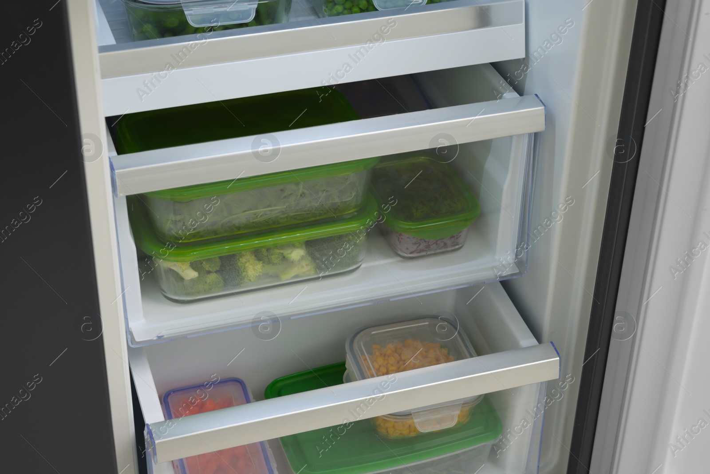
How far off is the green plastic lid located at (243, 240) from whoever took this picture? Use a full sentence.
Answer: The distance from the camera to the green plastic lid located at (243, 240) comes out to 900 mm.
The surface at (284, 280) — depth? Use a full sentence.
Answer: In camera coordinates, the surface at (284, 280) has a depth of 931 mm.
Tell me the distance from the viewpoint to the surface at (75, 263). Use a full sentence.
Answer: The surface at (75, 263) has a depth from the camera of 776 mm.
